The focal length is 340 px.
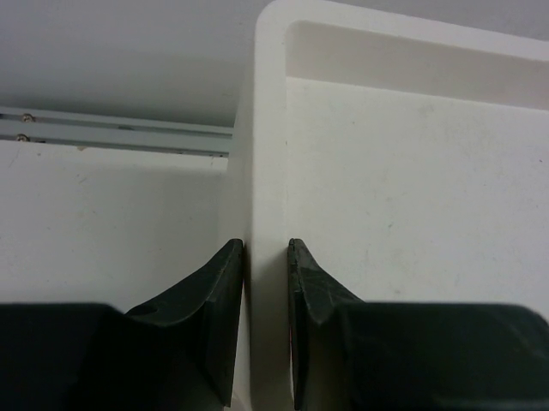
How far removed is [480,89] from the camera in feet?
0.658

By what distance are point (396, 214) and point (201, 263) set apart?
0.259 meters

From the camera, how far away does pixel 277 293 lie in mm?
122

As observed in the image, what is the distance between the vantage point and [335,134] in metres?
0.177

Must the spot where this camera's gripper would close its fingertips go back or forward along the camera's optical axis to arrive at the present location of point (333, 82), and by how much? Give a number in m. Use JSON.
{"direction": "forward", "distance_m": 0.036}

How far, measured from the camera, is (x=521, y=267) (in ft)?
0.594

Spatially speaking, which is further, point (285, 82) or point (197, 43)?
point (197, 43)

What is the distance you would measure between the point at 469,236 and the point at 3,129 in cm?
49.3

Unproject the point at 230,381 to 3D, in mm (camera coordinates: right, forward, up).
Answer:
(-16, 114, -59)

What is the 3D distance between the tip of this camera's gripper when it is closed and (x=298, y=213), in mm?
24

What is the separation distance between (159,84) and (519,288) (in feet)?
1.323

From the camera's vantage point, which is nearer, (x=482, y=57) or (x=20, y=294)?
(x=482, y=57)

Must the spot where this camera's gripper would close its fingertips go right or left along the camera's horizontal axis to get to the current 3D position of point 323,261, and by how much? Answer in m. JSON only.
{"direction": "right", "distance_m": 0.027}

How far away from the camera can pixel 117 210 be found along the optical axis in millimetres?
376

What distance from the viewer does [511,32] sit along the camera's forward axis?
1.140 feet

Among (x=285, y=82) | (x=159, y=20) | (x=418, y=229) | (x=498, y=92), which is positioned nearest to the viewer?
(x=285, y=82)

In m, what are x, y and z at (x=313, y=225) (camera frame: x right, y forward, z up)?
(0.017, 0.158, -0.007)

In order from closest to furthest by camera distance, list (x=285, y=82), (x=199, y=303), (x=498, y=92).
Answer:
(x=199, y=303) → (x=285, y=82) → (x=498, y=92)

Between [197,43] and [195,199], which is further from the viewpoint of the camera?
[195,199]

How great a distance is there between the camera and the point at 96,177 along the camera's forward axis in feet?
1.256

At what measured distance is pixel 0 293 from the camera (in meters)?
0.326

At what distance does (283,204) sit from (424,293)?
86 millimetres

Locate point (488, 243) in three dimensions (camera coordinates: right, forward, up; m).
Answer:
(0.115, 0.180, -0.018)

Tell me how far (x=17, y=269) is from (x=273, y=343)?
341 millimetres

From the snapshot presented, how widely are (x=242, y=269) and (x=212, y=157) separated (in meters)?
0.311

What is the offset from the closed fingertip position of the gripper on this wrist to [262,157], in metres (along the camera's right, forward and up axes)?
(0.000, -0.015, 0.038)

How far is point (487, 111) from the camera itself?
0.685 ft
